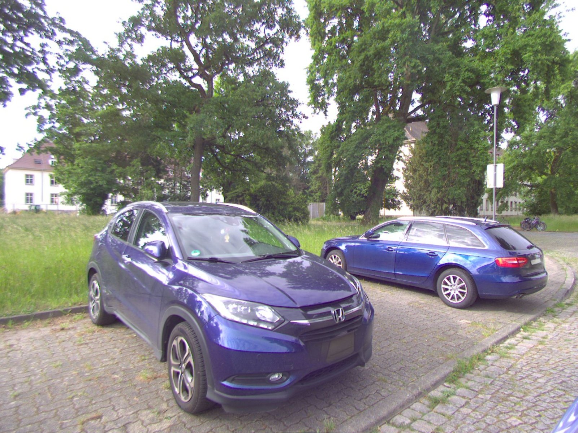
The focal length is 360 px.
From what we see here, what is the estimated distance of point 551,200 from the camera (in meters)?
54.3

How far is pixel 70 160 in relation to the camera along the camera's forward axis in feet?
147

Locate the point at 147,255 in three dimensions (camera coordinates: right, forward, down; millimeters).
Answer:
(-1288, 3368, 343)

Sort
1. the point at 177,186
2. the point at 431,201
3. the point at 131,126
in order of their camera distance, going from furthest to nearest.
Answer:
the point at 177,186 > the point at 431,201 > the point at 131,126

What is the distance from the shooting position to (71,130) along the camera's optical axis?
44077 mm

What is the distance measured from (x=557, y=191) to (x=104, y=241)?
57.3m

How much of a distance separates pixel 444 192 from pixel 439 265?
35.7 meters

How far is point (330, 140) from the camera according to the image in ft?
95.8

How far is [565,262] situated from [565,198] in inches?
1704

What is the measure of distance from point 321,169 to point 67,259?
82.4 feet

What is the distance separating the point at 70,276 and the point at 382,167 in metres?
22.4

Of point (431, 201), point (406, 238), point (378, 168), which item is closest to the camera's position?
point (406, 238)

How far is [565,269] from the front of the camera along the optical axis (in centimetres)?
897

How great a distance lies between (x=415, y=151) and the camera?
4397 centimetres

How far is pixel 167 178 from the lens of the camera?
45.0 metres

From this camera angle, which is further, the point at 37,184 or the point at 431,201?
the point at 37,184

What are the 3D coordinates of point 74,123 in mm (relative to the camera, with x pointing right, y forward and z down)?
(-25496, 44140, -10672)

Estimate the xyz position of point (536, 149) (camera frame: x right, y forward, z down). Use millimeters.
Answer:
(31791, 44248, -8291)

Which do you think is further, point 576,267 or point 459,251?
point 576,267

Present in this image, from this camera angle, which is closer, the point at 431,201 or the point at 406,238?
the point at 406,238

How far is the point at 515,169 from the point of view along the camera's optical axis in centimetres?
4797

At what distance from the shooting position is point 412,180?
143ft

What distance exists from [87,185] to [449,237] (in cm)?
4394
